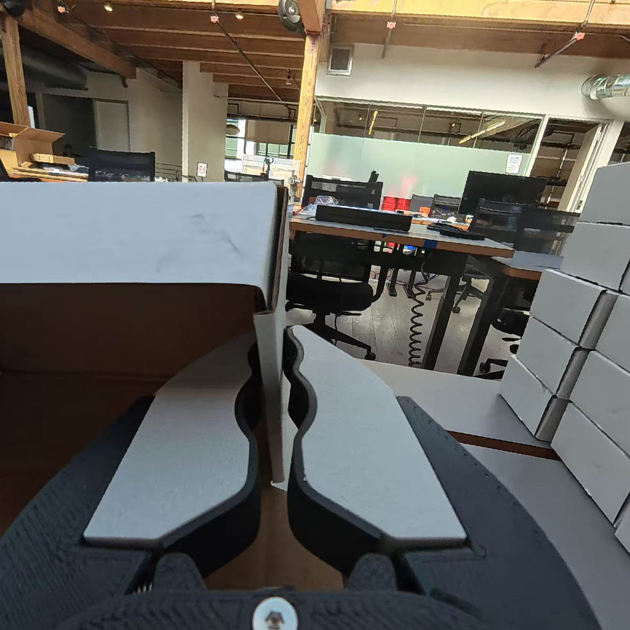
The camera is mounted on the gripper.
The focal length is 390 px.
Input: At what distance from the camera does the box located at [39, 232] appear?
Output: 9.2cm
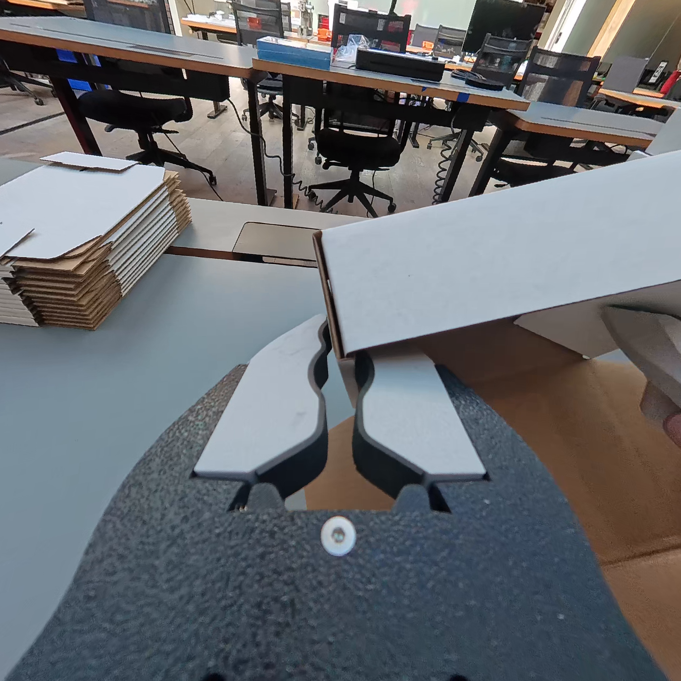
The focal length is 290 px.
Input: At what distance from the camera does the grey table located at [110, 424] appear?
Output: 23.4cm
